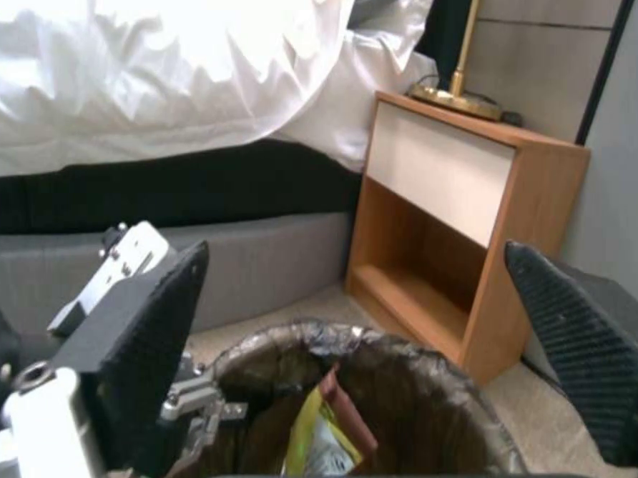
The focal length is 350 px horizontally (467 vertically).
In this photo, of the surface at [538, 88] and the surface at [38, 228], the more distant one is the surface at [538, 88].
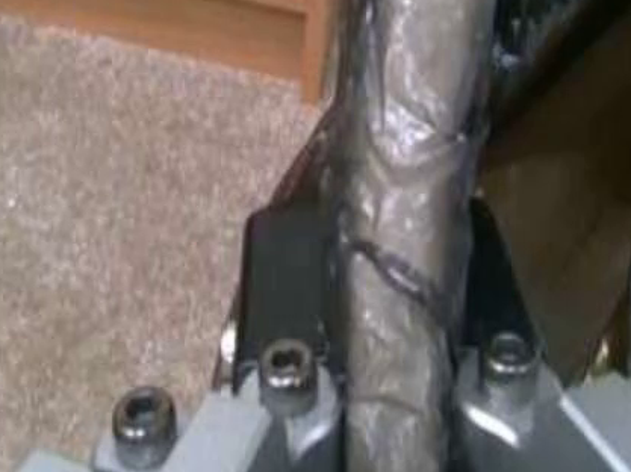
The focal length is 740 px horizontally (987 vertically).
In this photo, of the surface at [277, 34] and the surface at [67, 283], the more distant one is the surface at [277, 34].
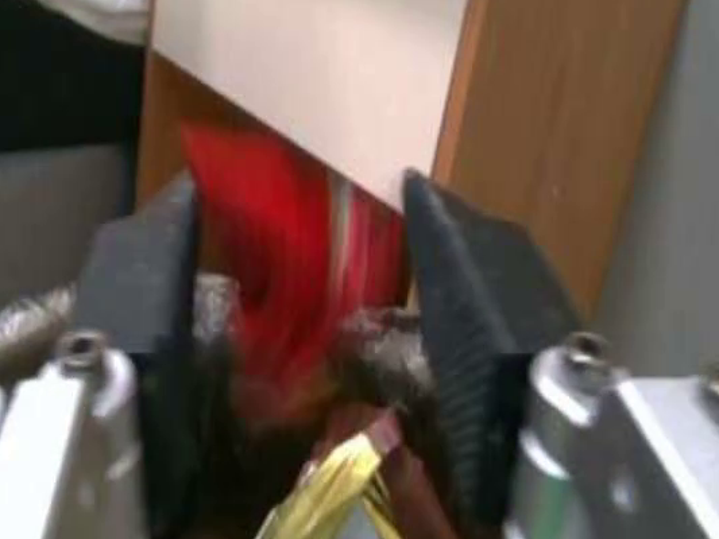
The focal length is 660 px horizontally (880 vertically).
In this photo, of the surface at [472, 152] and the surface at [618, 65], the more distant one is the surface at [618, 65].
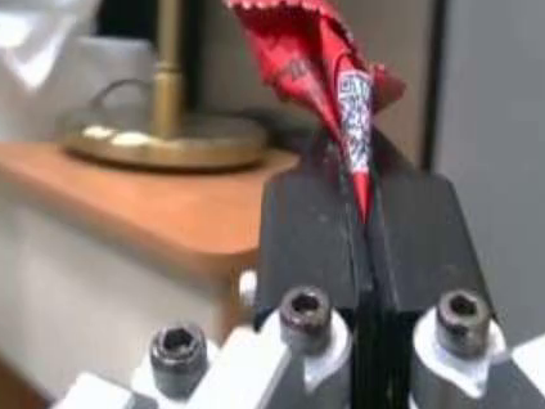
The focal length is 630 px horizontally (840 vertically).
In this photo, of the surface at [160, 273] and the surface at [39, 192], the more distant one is the surface at [39, 192].
